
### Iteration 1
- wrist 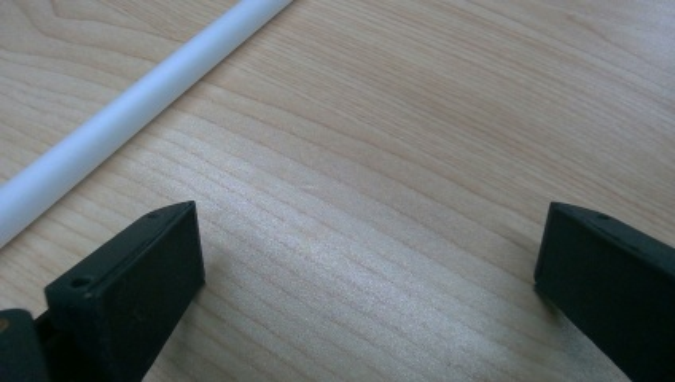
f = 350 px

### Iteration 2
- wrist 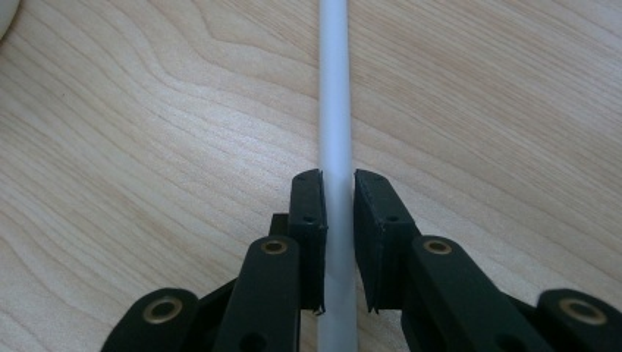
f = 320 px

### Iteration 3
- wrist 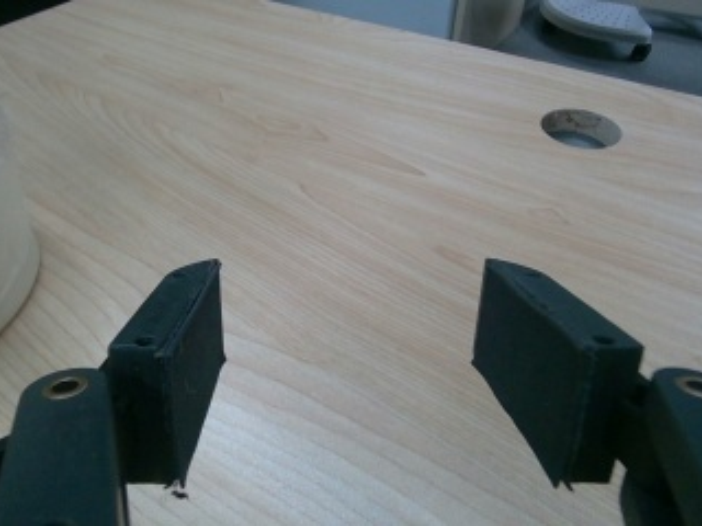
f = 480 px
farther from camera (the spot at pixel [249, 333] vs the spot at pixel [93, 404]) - the spot at pixel [249, 333]
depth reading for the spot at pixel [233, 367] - 8.0 in
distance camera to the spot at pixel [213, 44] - 16.8 in
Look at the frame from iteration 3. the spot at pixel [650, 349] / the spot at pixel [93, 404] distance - 8.7 in
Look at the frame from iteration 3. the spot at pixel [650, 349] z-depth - 8.3 in
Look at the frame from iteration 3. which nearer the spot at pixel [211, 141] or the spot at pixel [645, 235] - the spot at pixel [645, 235]
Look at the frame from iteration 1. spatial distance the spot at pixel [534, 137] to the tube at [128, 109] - 5.3 in
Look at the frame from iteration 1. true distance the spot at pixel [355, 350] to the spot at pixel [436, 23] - 5.0 in
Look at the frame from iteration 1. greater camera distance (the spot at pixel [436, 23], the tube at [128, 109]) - the spot at pixel [436, 23]
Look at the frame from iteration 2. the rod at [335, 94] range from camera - 4.6 in
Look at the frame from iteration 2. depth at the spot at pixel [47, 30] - 5.4 in
